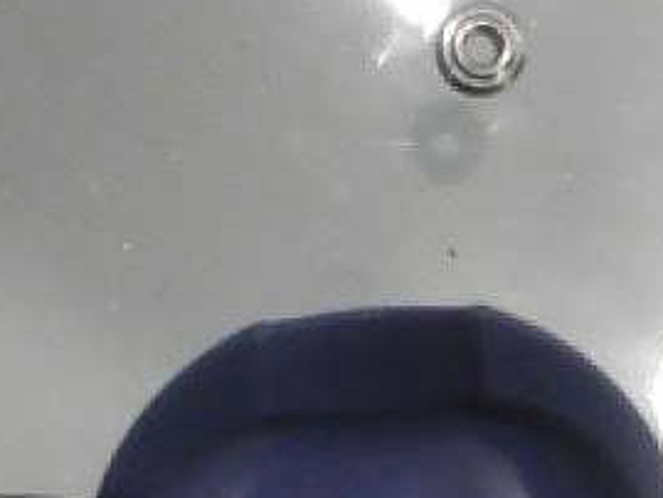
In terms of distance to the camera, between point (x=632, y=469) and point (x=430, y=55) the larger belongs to point (x=430, y=55).
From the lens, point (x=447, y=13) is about 16 centimeters away.
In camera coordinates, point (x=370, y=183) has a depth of 17 centimeters.
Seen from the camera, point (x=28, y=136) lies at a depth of 17 centimeters.
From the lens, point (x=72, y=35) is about 17 centimeters away.
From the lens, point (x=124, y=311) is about 18 centimeters away.
